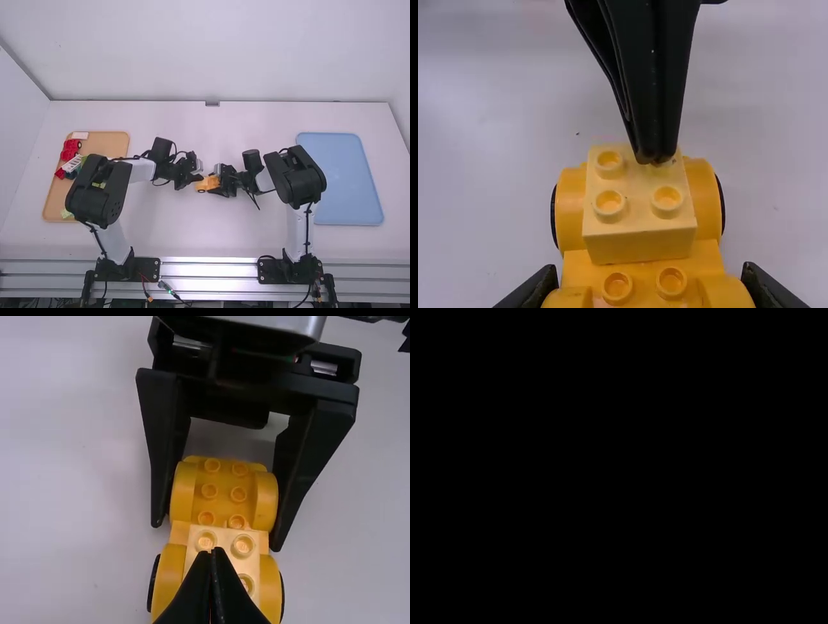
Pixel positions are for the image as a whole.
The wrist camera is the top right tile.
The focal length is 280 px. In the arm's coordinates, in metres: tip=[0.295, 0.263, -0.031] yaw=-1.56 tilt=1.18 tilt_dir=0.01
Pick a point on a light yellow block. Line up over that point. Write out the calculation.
Light yellow block: pixel (638, 216)
Spot straight below the gripper: (651, 280)
Error right in the picture ≈ -0.004 m
Error up in the picture ≈ 0.008 m
Picture right, in the arm's axes = (cos(yaw), sin(yaw)) = (cos(-1.56), sin(-1.56)) = (0.011, -1.000)
Picture up, in the arm's axes = (-sin(yaw), cos(yaw)) = (1.000, 0.011)
Move = error right × picture right + error up × picture up = -0.004 × (0.011, -1.000) + 0.008 × (1.000, 0.011) = (0.008, 0.004) m
Goal = tip + move = (0.295, 0.263) + (0.008, 0.004) = (0.303, 0.267) m
Distance to move = √(0.008² + 0.004²) = 0.009 m
Lined up before moving (within 0.02 m)? 0.009 < 0.02, so yes
